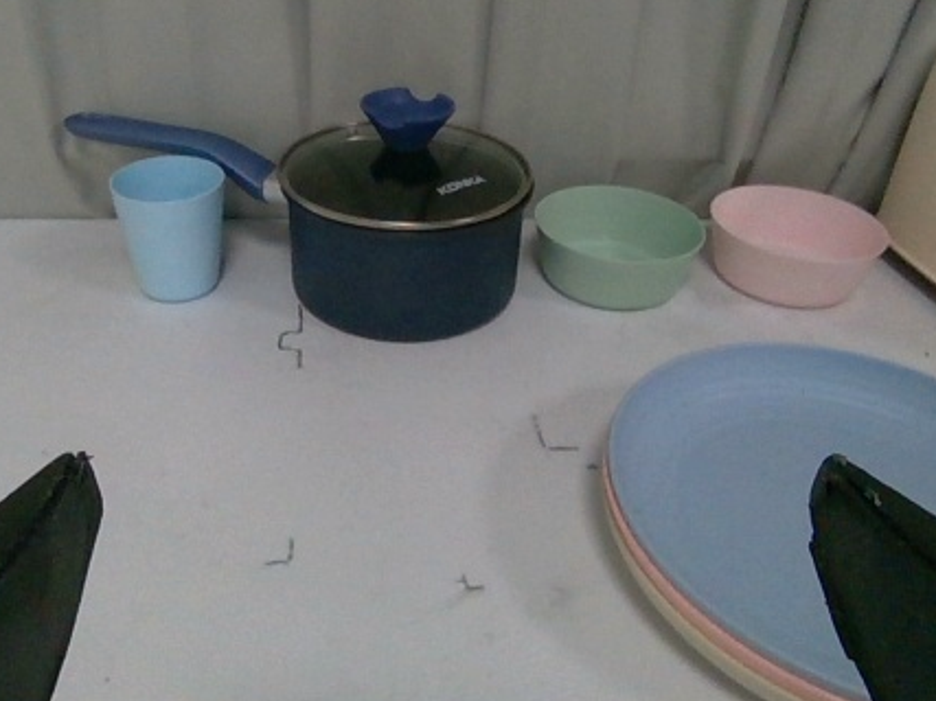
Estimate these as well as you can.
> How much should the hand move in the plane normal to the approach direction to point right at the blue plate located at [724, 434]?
Right: 19.1 cm, then down: 24.1 cm.
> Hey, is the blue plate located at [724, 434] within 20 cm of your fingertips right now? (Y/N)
N.
